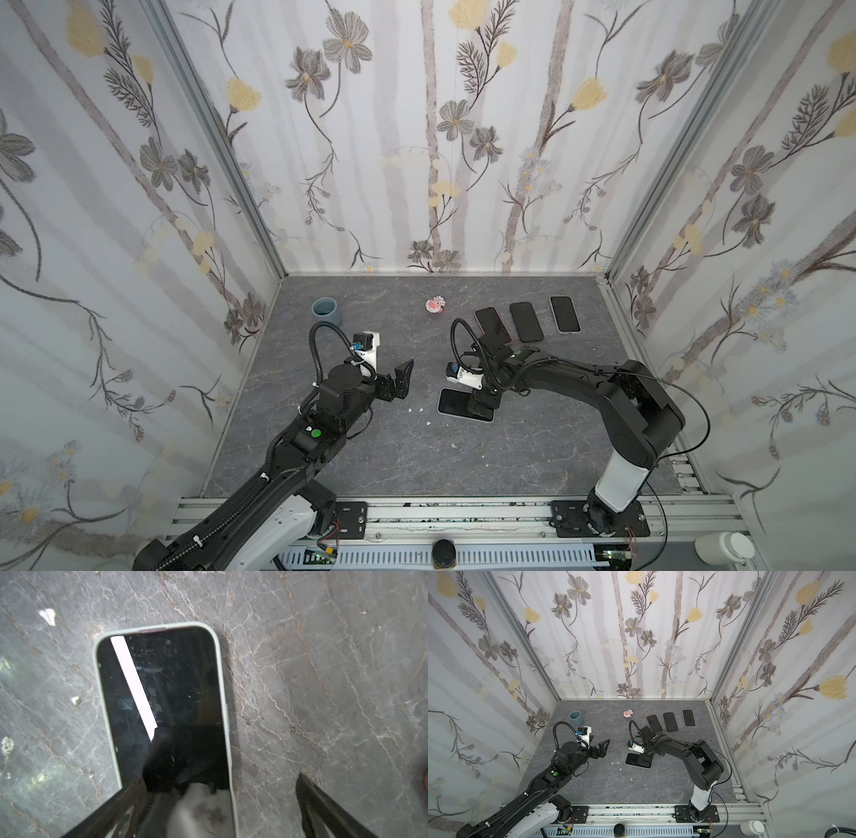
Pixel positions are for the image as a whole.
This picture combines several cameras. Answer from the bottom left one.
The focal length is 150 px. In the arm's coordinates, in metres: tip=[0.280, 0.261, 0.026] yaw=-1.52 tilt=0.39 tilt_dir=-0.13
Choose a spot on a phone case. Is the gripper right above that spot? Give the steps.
Phone case: pixel (222, 700)
Spot straight below the gripper: (217, 775)
Offset right in the image ~ 0.004 m
Offset up in the image ~ 0.049 m
Image right, in the arm's axes = (cos(yaw), sin(yaw)) = (cos(-1.52), sin(-1.52)) = (0.051, -0.999)
Image up, in the arm's axes = (-sin(yaw), cos(yaw)) = (0.999, 0.051)
Move = offset right * image right + offset up * image up = 0.004 * (0.051, -0.999) + 0.049 * (0.999, 0.051) = (0.049, -0.001) m
Goal = tip + move = (0.280, 0.261) + (0.049, -0.001) = (0.329, 0.260) m
Distance to move = sqrt(0.049**2 + (-0.001)**2) = 0.049 m
Lined up (within 0.02 m)? 0.049 >= 0.02, so no
